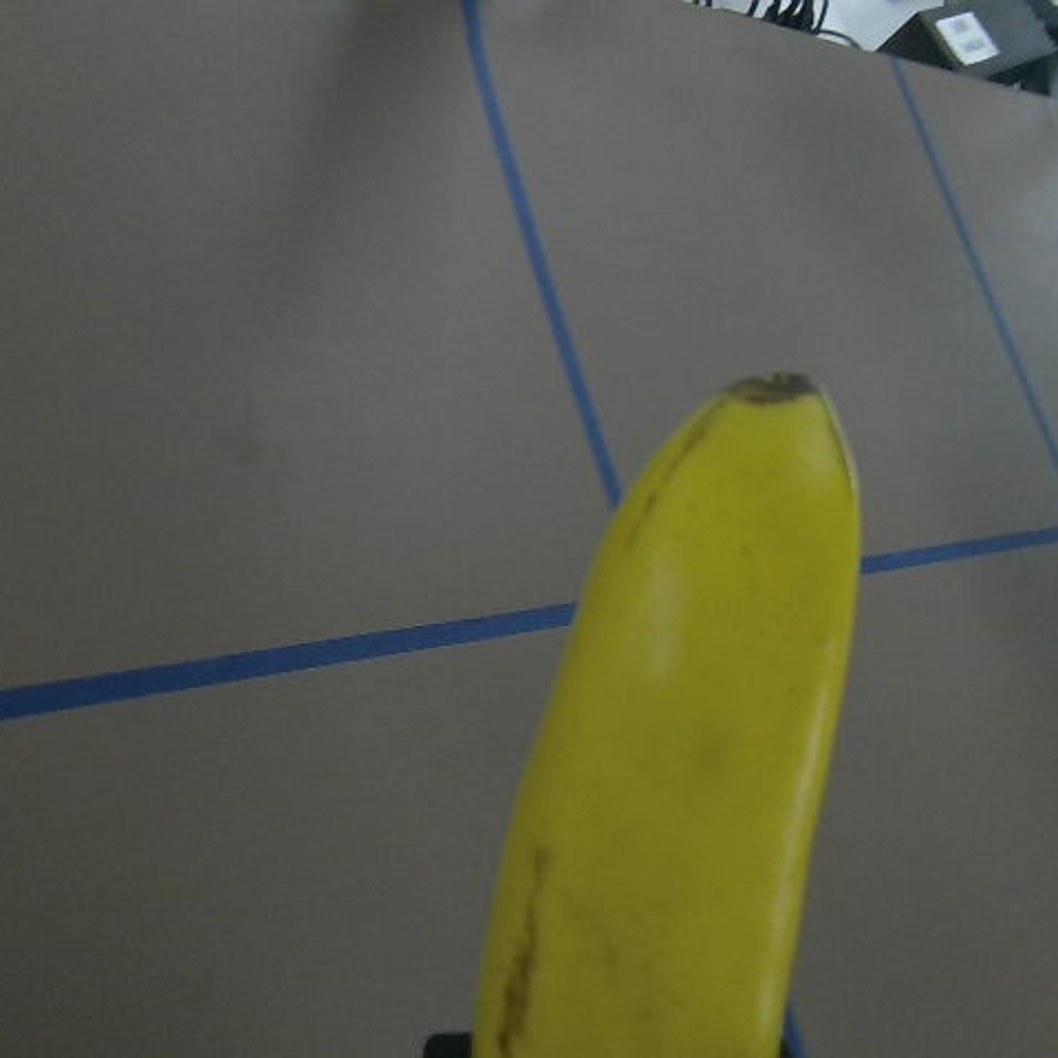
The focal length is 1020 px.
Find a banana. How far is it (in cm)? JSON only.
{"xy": [653, 876], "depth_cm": 12.1}
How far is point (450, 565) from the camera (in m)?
0.45
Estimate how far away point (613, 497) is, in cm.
51.2
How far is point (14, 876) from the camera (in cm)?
33.1
